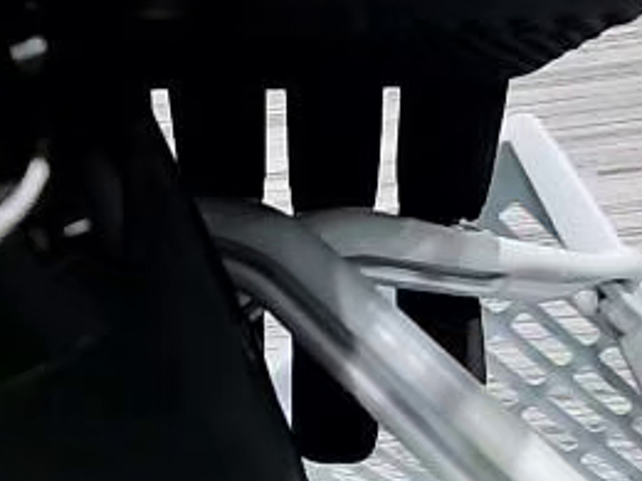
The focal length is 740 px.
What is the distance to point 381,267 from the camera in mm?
108

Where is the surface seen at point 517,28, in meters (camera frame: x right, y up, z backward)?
(0.018, 0.019, -0.071)

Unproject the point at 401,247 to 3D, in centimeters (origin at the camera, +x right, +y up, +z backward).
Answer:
(1.1, -0.1, -10.9)

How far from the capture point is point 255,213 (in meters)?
0.10

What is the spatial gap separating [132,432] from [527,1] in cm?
4.9

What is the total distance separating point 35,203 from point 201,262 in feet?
0.05

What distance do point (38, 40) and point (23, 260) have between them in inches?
0.65

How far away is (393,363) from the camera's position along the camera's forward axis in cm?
9.2

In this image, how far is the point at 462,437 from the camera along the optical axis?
0.305ft

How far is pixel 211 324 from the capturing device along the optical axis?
0.07 meters

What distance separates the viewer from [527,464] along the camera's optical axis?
0.09 metres

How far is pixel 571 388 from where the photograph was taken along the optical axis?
0.25 meters

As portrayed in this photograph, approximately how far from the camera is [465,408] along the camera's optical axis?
0.305 feet

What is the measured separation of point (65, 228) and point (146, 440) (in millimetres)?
21

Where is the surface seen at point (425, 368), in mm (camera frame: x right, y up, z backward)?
(13, -16, -92)

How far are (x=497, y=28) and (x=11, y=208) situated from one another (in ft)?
0.15

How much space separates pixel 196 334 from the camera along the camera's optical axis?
6.4 centimetres
